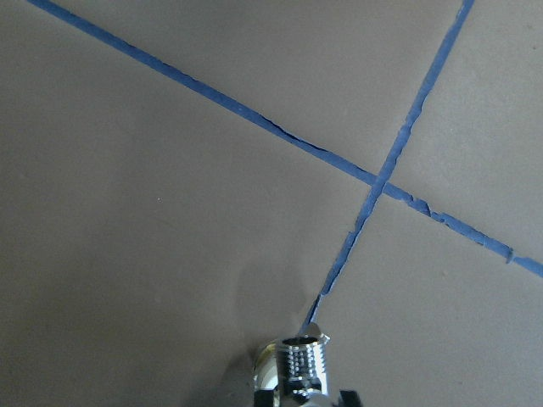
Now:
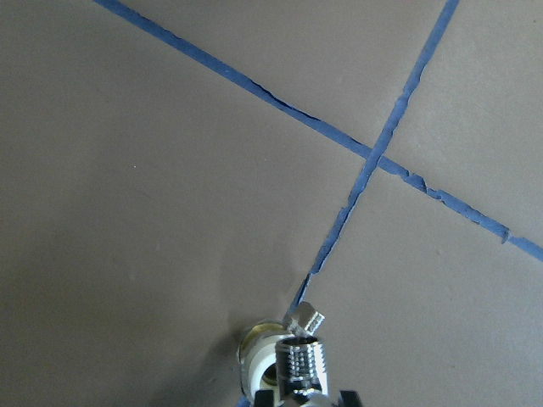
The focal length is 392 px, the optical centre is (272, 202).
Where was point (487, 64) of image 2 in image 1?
[487, 91]
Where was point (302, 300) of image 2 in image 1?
[313, 320]
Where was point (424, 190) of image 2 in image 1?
[428, 214]
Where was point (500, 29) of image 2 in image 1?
[499, 57]
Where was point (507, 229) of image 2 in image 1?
[512, 249]
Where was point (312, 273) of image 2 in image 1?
[322, 294]
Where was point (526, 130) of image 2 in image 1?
[528, 153]
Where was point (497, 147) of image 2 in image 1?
[499, 171]
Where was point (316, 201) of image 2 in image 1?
[324, 226]
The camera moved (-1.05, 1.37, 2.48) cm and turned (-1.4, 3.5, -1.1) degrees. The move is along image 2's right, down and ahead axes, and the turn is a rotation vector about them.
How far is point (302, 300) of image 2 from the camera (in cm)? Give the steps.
In image 1: (313, 320)
Lens distortion: small
Corrected for the turn = (313, 320) rotated by (1.4, -3.5, 1.1) degrees = (287, 310)
Shift in x = 287 − 302 = -15 px
Pixels from centre = 287 − 272 = 15 px
Depth = (focal length × move right − pixels from centre × move ahead) / shift = (392 × (-1.05) − 15 × 2.48) / (-15) = (-411.6 − 37.2) / (-15) = -448.8 / (-15) = 29.9 cm
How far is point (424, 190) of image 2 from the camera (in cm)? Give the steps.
In image 1: (428, 214)
Lens distortion: small
Corrected for the turn = (428, 214) rotated by (1.4, -3.5, 1.1) degrees = (401, 207)
Shift in x = 401 − 424 = -23 px
Pixels from centre = 401 − 272 = 129 px
Depth = (focal length × move right − pixels from centre × move ahead) / shift = (392 × (-1.05) − 129 × 2.48) / (-23) = (-411.6 − 319.92) / (-23) = -731.52 / (-23) = 31.8 cm
